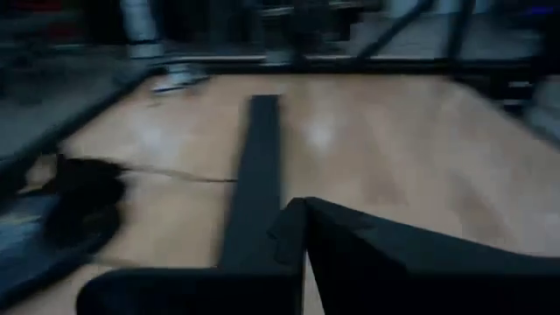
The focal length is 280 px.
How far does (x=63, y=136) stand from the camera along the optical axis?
42.9 cm

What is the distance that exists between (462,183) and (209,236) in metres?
0.29

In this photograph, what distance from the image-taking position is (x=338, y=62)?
696mm

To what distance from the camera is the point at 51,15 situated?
314.9 centimetres

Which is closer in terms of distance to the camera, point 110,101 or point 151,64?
point 110,101

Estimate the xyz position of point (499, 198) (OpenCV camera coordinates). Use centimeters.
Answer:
(23.6, 4.1, 30.5)

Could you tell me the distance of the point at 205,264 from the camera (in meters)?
0.24

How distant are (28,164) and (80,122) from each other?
0.419 feet

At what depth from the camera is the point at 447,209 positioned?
291 millimetres

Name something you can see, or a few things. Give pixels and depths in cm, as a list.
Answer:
- strip (258, 166): 34.8 cm

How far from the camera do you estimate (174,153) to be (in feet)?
1.26

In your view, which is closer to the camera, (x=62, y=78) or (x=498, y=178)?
(x=498, y=178)

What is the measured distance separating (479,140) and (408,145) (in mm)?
111

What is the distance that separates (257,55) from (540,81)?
0.70m

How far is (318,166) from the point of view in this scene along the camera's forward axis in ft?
1.17

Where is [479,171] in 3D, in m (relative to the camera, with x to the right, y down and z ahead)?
(0.245, 0.013, 0.347)

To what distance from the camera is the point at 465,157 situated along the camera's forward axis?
372mm
